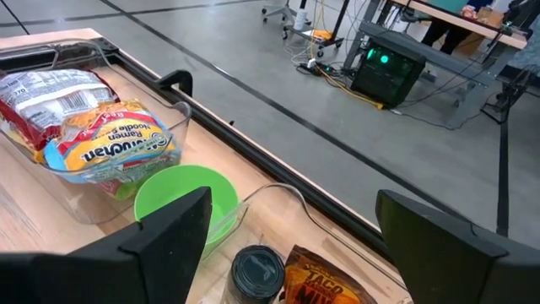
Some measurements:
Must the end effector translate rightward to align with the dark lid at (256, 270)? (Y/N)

N.

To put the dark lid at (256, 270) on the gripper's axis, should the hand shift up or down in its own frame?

To aim directly at the dark lid at (256, 270), the end effector must shift, in its own frame, down.

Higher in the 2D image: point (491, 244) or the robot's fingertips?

The robot's fingertips are higher in the 2D image.

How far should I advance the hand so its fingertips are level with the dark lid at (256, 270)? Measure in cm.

Around 7.7 cm to go.

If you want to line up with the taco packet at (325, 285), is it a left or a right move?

Right, I think.

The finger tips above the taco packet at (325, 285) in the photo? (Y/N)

Y.

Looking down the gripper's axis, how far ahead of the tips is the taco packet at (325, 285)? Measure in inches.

About 3.9 in, forward only.

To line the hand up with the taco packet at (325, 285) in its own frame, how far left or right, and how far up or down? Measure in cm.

Move 4.0 cm to the right and 14.9 cm down.

